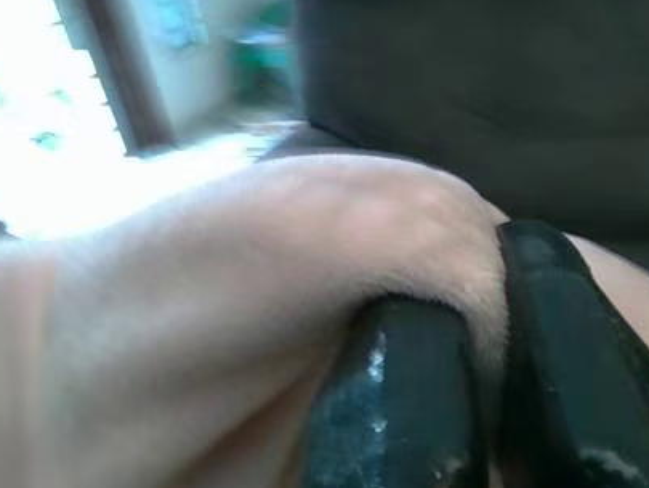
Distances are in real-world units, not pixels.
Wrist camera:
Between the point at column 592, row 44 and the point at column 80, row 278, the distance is 74 cm.
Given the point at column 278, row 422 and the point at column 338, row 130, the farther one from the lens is the point at column 338, row 130.
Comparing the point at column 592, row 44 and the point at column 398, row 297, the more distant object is the point at column 592, row 44.
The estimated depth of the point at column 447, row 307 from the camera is 7 cm.
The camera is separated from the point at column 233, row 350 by 8 cm.
